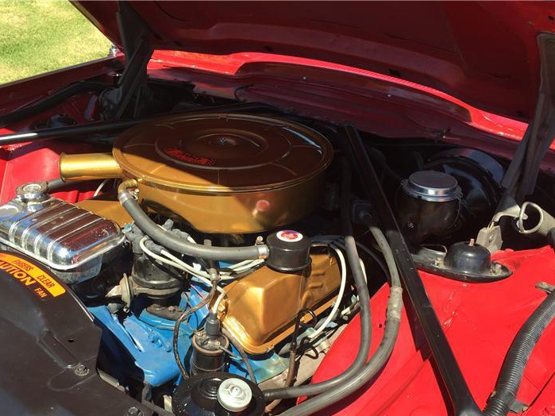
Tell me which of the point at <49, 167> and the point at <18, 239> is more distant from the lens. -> the point at <49, 167>
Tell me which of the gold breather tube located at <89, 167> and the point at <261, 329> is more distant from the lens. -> the gold breather tube located at <89, 167>
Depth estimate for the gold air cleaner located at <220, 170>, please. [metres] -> 1.48m
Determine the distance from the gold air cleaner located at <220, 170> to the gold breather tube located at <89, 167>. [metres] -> 0.35m
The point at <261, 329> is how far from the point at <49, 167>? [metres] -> 0.75m
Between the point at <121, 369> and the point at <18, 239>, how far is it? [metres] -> 0.31m
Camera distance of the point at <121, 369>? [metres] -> 1.49m
